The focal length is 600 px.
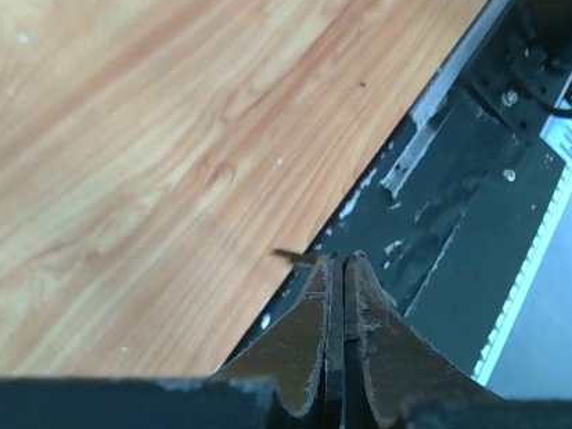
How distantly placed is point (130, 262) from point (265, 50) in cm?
13.5

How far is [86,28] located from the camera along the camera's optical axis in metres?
0.284

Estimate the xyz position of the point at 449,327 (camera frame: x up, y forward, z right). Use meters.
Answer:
(-0.063, 0.330, 0.092)

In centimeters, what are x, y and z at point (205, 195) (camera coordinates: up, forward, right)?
(0.9, 29.0, -3.7)

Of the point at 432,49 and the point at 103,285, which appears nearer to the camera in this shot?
the point at 103,285

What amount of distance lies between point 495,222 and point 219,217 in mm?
178

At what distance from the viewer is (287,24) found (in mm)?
335

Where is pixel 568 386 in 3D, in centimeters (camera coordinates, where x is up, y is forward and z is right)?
(-10.9, 36.2, 17.8)

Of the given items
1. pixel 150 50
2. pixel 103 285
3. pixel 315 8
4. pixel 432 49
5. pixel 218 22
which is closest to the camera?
pixel 103 285

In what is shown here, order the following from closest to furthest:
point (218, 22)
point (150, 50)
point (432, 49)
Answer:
point (150, 50) < point (218, 22) < point (432, 49)

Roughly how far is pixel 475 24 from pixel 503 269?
17.6cm

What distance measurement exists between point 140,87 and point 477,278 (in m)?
0.214

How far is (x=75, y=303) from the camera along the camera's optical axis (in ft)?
0.837

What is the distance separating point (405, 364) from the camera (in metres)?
0.082

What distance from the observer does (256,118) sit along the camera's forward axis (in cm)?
31.2

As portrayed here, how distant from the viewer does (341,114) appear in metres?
0.337

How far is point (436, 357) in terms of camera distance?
0.084m

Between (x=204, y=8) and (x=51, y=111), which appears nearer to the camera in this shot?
(x=51, y=111)

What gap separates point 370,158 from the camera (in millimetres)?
339

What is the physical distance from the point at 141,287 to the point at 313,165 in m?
0.110

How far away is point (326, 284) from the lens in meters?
0.124

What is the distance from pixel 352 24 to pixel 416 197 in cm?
11.1

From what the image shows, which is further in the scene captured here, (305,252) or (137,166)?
(305,252)
